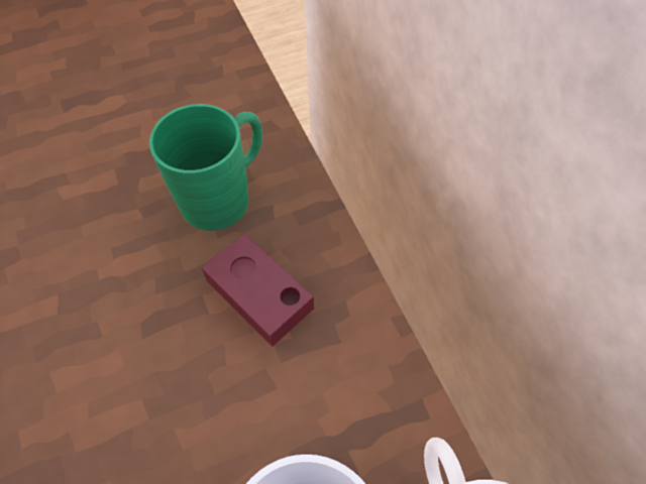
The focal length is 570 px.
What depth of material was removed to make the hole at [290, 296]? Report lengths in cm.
1.3
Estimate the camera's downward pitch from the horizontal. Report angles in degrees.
59
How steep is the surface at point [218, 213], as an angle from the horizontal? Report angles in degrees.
87
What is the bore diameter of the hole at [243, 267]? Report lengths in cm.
2.3
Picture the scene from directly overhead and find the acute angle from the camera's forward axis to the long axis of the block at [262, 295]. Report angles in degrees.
44
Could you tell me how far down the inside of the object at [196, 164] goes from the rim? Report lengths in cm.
9.6
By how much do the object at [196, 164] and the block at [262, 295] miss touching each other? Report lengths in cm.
3.0
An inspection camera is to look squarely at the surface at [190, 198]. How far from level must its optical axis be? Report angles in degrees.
2
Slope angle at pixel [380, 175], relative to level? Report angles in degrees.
90
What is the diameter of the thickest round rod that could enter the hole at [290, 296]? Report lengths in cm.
1.8
